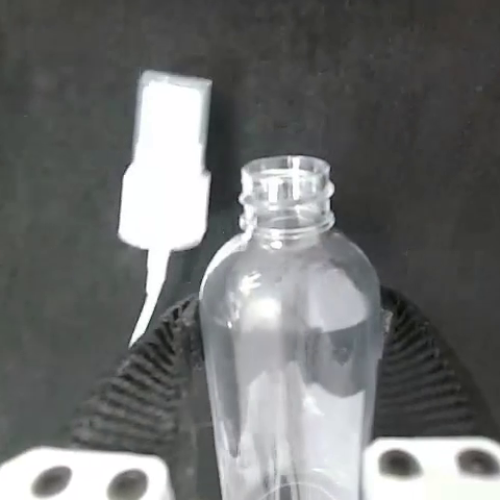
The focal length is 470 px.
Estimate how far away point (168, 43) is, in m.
0.127
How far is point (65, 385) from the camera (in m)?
0.169
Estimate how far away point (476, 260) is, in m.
0.152
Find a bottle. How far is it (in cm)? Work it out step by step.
Pixel: (292, 327)
Endpoints: (201, 328), (381, 328)
Apparent size = 381 - 201 = 180 px
Actual size: about 4.4 cm
Distance = focal length * actual size / apparent size = 470 * 4.4 / 180 = 11.5 cm
